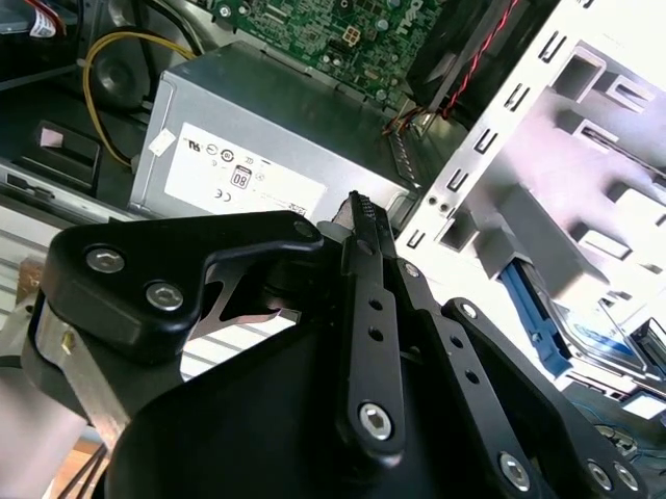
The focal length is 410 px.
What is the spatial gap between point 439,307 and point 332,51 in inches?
10.10

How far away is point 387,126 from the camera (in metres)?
0.281

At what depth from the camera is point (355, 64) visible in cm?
31.4

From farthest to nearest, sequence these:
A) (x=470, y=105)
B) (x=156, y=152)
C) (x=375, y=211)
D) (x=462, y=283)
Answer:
(x=462, y=283)
(x=156, y=152)
(x=470, y=105)
(x=375, y=211)

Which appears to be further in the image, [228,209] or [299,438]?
[228,209]

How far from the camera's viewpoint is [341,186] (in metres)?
0.216

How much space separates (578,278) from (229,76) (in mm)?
243

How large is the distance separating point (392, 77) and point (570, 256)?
18.3cm

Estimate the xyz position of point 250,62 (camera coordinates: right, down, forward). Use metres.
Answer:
(-0.055, -0.126, 0.279)

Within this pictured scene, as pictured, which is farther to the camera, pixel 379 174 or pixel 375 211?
pixel 379 174

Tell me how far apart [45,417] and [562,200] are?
525 mm

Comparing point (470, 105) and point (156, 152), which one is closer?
point (470, 105)

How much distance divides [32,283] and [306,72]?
379 mm

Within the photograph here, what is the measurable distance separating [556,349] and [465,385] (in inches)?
9.78

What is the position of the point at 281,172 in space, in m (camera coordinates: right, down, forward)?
(-0.026, -0.039, 0.214)

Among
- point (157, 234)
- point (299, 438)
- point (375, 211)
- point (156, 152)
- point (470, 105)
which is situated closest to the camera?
point (299, 438)

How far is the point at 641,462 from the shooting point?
1.956 m

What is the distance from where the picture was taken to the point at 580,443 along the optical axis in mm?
78

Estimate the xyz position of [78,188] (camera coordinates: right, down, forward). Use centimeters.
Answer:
(-13.6, -3.1, 22.0)

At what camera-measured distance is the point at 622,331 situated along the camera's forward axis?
34.7cm

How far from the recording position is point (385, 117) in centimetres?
33.0

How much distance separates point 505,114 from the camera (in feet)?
0.589

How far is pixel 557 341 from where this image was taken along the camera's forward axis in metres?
0.291
